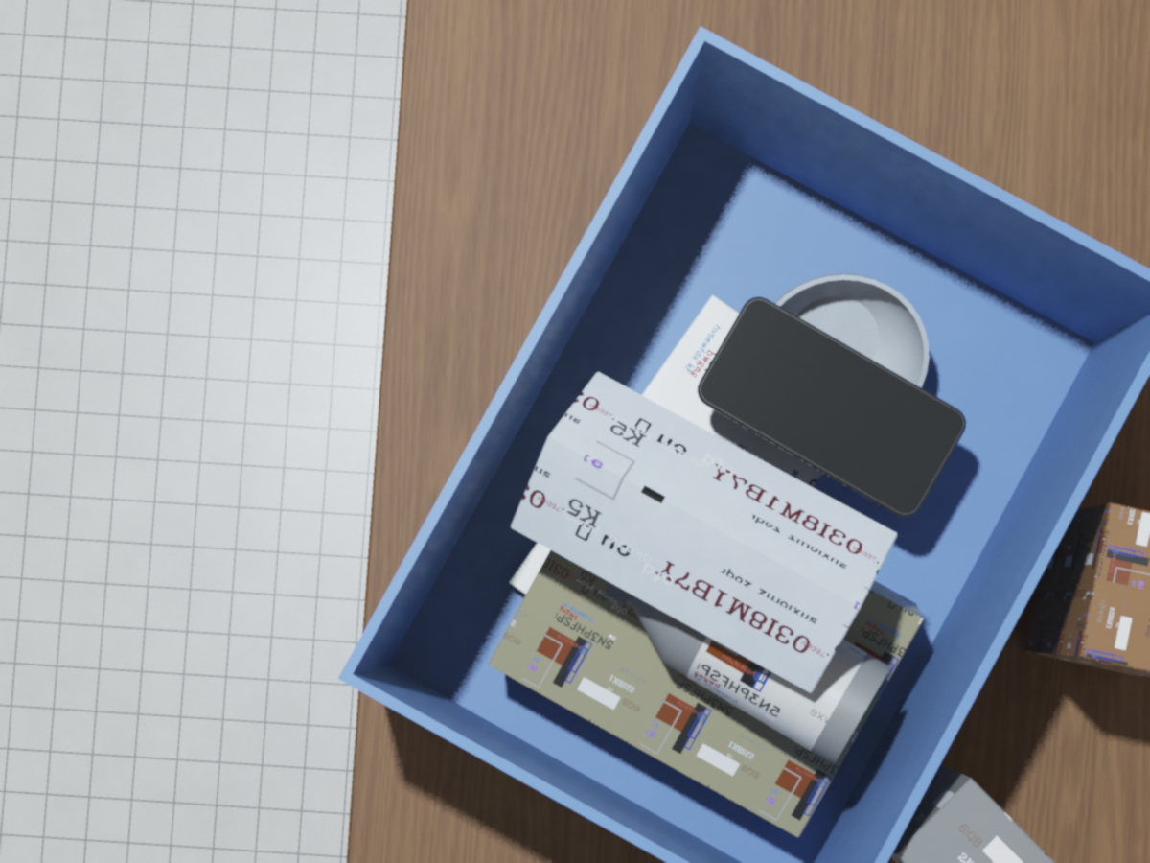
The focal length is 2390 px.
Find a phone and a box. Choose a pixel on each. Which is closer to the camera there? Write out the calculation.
Phone: at (831, 407), depth ≈ 140.0 cm
Box: at (702, 530), depth ≈ 126.7 cm
Compare the depths: 126.7 < 140.0
Answer: box
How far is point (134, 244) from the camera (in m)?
2.31
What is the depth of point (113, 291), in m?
2.30
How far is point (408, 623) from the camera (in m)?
1.46
